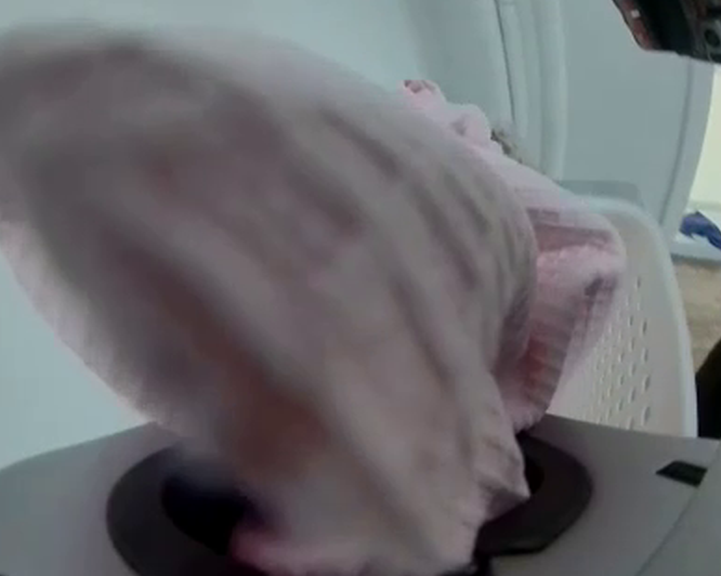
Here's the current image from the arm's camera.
<question>How far are point (456, 43) and point (320, 25) from each other, in m?</question>
<answer>Best guess: 0.579 metres.</answer>
<question>Check whether the distance from the camera to point (591, 158) is below 1.4 metres.</question>
<answer>Yes</answer>
<question>2 metres — is point (430, 41) closer than that to the camera?</question>
<answer>Yes</answer>
<question>Depth estimate for point (324, 17), please. (Unit: m)</question>
<answer>Depth: 0.456 metres.</answer>
